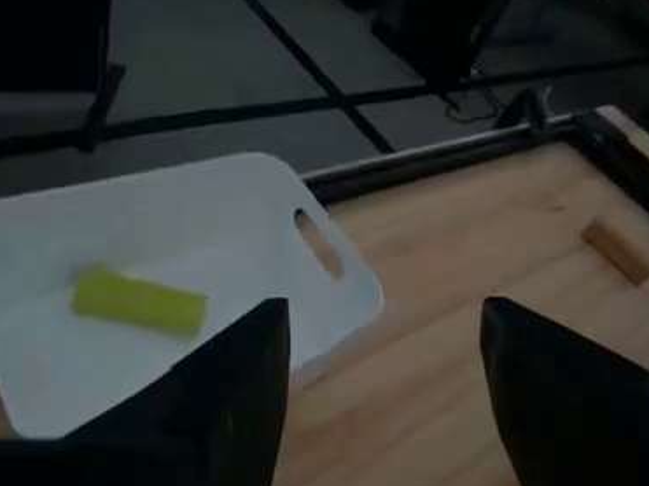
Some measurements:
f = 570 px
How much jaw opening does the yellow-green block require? approximately 26 mm
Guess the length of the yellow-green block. approximately 79 mm
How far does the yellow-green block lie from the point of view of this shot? approximately 351 mm
